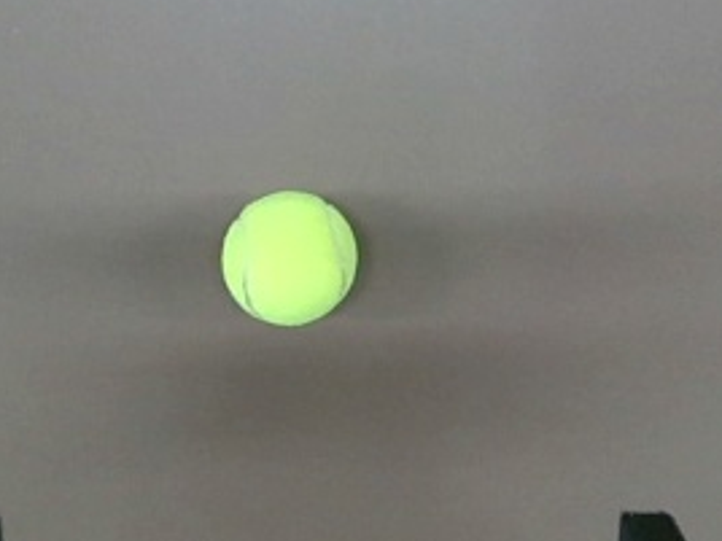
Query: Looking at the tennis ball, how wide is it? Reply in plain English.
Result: Just about 6.5 centimeters.
